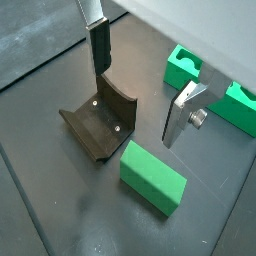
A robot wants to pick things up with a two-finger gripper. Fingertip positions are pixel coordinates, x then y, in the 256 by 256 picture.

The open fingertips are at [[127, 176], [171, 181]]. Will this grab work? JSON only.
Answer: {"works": false, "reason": "too_narrow"}

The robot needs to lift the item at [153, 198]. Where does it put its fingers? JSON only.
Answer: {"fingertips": [[135, 205], [161, 157]]}

